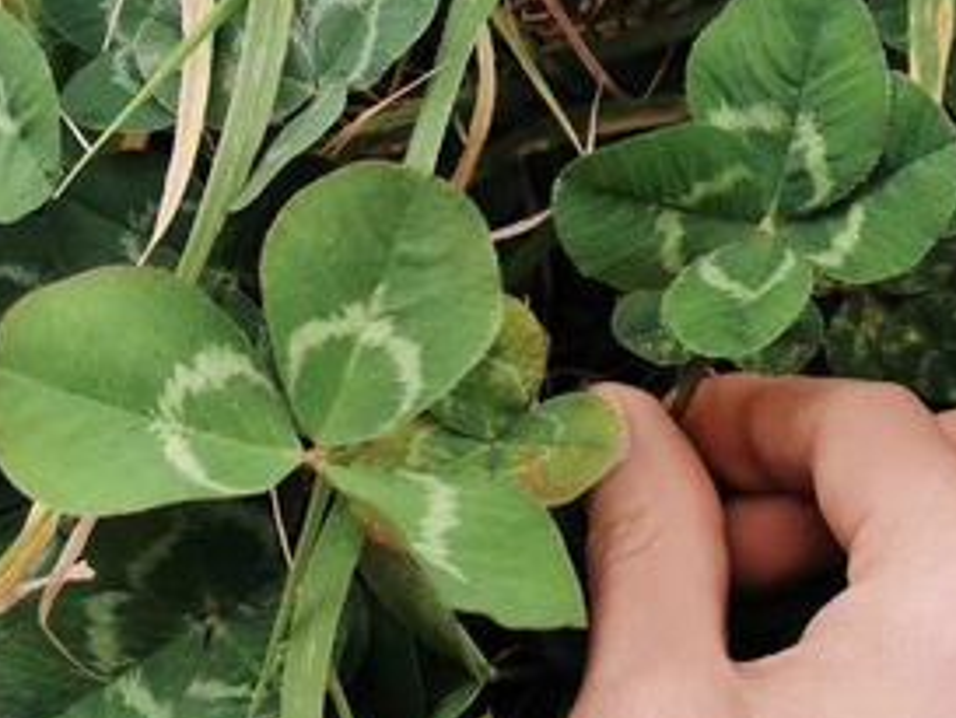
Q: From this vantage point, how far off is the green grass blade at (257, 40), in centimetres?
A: 51.2
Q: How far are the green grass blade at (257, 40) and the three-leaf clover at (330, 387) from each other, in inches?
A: 2.5
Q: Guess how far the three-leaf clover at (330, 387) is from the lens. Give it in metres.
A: 0.483
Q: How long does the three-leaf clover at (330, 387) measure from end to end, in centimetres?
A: 8.8
